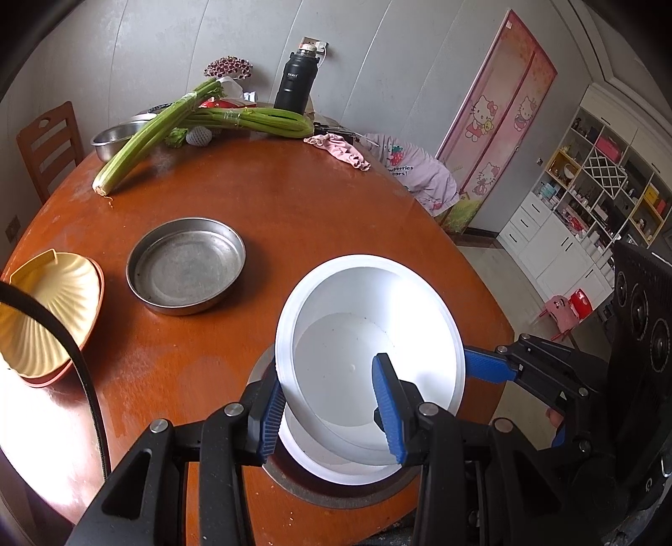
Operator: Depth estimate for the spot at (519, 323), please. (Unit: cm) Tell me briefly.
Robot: Depth: 182.7 centimeters.
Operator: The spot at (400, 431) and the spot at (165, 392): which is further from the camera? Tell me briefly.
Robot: The spot at (165, 392), it's more distant.
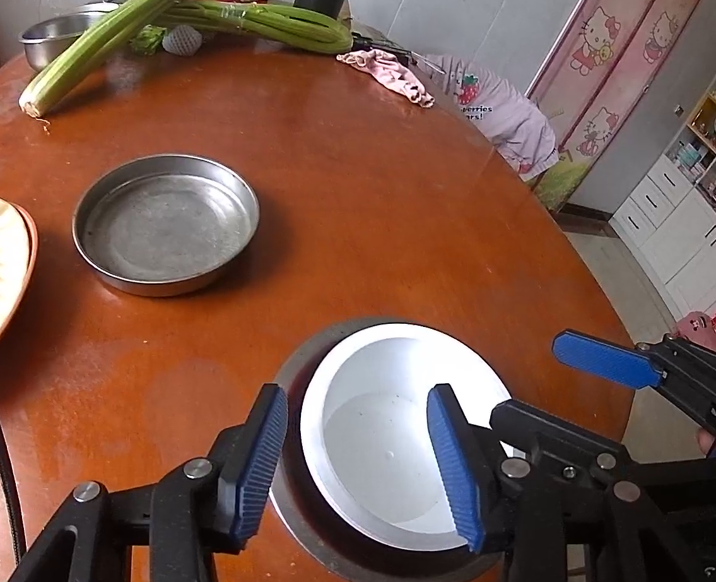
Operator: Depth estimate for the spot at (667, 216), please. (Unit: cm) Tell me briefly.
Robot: Depth: 221.8 centimeters.
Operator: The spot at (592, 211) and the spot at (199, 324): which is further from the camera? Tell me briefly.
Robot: The spot at (592, 211), it's more distant.
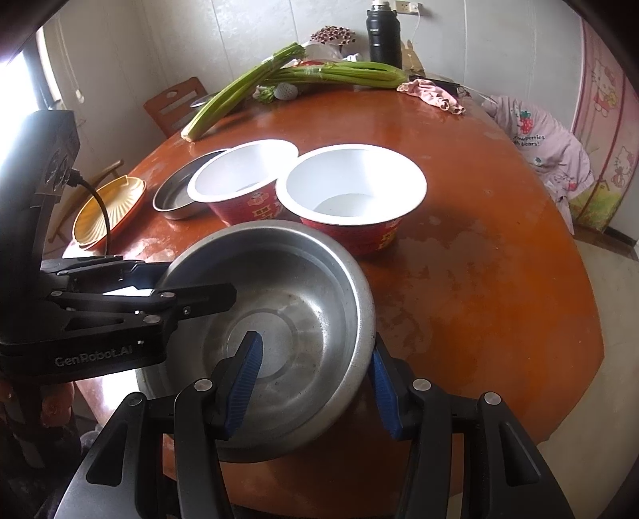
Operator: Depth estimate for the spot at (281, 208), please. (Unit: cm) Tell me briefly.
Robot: Depth: 22.1 centimeters.
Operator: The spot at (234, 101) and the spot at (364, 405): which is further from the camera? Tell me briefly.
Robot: The spot at (234, 101), it's more distant.
